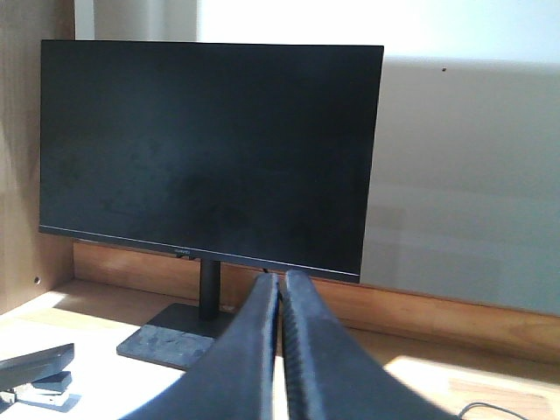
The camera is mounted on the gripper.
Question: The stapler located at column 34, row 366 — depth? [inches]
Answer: about 19.9in

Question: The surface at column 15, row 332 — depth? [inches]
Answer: about 27.9in

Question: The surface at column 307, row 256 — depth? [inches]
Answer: about 24.0in

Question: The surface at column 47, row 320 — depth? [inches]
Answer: about 29.7in

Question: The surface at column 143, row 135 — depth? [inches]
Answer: about 26.2in

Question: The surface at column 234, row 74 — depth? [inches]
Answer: about 23.9in

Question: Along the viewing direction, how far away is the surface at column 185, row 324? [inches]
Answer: about 29.4in

